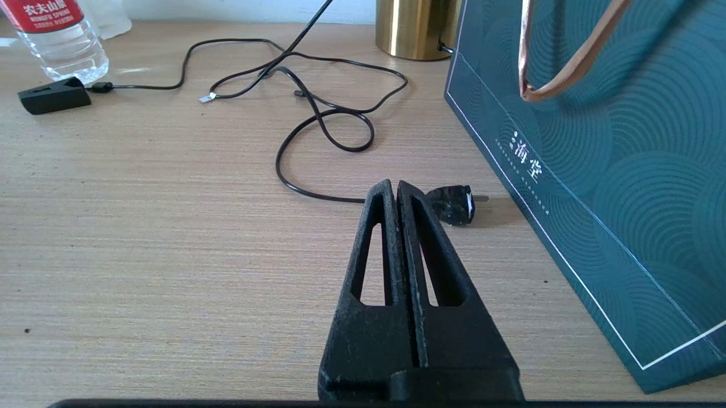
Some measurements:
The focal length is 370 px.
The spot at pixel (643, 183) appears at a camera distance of 7.2 inches.
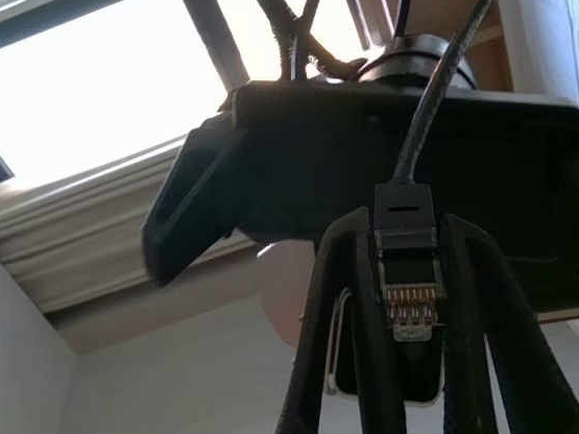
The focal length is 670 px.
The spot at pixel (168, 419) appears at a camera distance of 119.0 inches.
